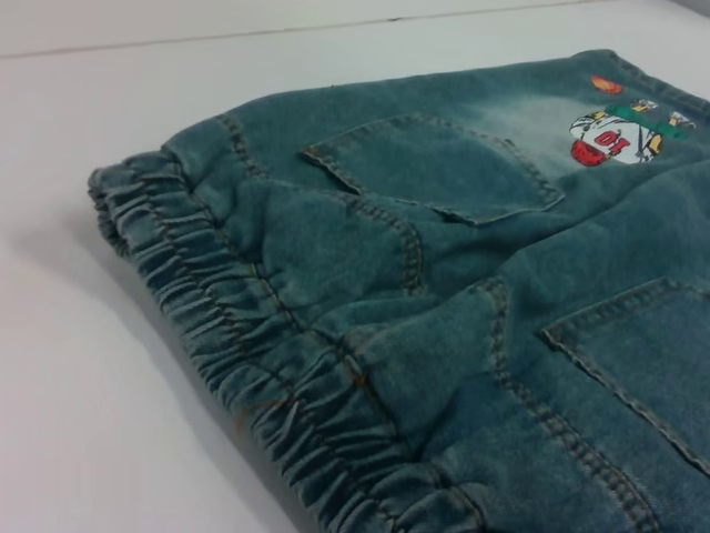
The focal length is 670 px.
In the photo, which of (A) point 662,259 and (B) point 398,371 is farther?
(A) point 662,259

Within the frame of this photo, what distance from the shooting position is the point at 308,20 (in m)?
0.539

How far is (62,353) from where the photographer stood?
0.264 meters

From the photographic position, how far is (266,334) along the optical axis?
0.276 metres

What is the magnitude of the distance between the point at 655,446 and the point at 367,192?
0.186 m

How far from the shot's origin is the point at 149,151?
363 mm

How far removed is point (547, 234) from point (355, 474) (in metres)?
0.190

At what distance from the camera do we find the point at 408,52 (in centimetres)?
53.9

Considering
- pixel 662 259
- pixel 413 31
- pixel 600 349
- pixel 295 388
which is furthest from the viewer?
pixel 413 31

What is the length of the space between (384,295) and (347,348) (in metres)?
0.044

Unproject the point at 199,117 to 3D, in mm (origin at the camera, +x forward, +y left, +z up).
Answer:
(397, 87, 89)

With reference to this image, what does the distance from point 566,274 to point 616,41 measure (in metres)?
0.441

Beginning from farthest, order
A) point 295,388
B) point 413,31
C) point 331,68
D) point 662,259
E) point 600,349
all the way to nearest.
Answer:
point 413,31 > point 331,68 > point 662,259 > point 600,349 > point 295,388

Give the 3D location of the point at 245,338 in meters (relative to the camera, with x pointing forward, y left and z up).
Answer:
(0.273, 0.041, -0.028)

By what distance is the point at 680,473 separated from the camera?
10.20 inches

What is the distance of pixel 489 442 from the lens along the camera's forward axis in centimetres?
25.1

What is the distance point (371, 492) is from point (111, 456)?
0.296ft

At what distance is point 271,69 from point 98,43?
110 mm

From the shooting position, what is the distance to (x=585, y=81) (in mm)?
560

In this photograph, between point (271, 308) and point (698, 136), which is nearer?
point (271, 308)

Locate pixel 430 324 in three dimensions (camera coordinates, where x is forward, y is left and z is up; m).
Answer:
(0.286, -0.035, -0.023)

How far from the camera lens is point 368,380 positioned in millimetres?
258
